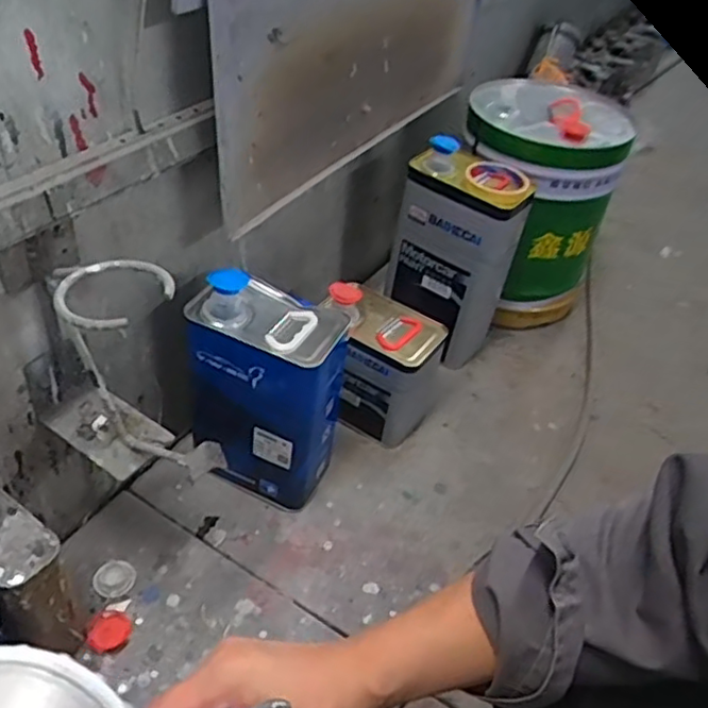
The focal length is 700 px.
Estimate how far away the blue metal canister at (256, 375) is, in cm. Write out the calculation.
Edge pixels: (265, 282), (267, 499)
True size ~ 26.5 cm
Size in pixels = sqrt((267 - 265)**2 + (499 - 282)**2) = 217 px
Depth = focal length * true size / size in pixels = 700 * 26.5 / 217 = 85.5 cm
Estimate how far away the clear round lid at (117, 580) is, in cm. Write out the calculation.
Edge pixels: (91, 580), (136, 580)
True size ~ 5.1 cm
Size in pixels = 136 - 91 = 45 px
Depth = focal length * true size / size in pixels = 700 * 5.1 / 45 = 79.3 cm
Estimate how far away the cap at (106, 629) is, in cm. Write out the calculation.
Edge pixels: (86, 632), (132, 631)
True size ~ 4.9 cm
Size in pixels = sqrt((132 - 86)**2 + (632 - 631)**2) = 46 px
Depth = focal length * true size / size in pixels = 700 * 4.9 / 46 = 74.6 cm
